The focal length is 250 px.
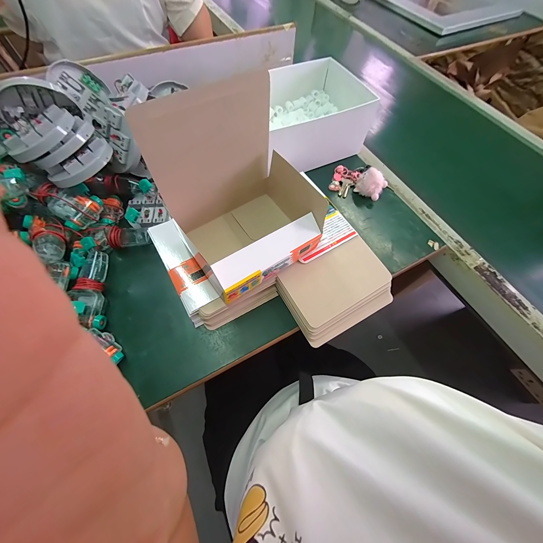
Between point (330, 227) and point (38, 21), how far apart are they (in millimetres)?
874

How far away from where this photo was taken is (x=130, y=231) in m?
0.426

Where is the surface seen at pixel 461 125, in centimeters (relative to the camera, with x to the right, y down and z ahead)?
(63.8, -49.0, 82.9)

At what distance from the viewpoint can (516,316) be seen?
413mm

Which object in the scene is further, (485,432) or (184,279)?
(184,279)

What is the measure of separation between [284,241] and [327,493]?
0.267 m

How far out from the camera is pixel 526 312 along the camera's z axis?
411 millimetres

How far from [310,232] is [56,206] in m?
0.396

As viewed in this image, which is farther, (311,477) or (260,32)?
(260,32)

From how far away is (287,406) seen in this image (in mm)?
386

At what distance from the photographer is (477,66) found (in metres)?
1.134

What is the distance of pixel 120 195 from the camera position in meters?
0.459

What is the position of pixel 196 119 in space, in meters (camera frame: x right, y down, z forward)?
(-0.086, -0.173, 0.281)

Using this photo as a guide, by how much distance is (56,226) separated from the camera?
39.1 cm

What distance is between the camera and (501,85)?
1.584 m

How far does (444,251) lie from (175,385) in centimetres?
52.6

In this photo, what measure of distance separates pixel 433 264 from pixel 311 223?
0.315 metres

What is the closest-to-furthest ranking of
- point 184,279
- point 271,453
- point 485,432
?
point 485,432 → point 271,453 → point 184,279

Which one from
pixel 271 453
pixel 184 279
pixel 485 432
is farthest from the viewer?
pixel 184 279

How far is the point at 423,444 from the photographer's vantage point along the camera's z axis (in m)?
0.165

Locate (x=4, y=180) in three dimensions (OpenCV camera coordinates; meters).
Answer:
(-0.383, -0.130, 0.353)

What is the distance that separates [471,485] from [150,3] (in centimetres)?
106.5

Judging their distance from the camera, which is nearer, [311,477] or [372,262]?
[311,477]
